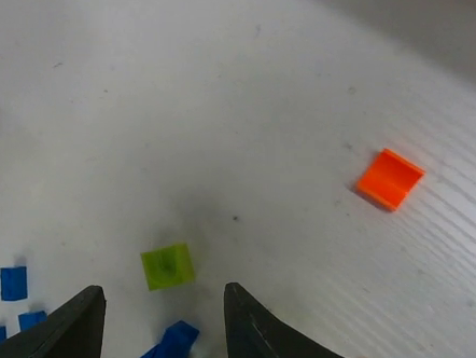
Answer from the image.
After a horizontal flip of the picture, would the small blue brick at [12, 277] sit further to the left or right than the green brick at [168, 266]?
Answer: Right
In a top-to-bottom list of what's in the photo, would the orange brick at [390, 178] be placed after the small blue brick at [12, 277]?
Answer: No
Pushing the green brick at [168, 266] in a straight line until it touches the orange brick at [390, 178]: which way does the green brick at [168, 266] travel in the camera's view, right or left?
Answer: Right
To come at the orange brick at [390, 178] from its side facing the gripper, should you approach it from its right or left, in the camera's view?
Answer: Left
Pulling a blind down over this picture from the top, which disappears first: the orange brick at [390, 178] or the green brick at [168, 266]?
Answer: The orange brick
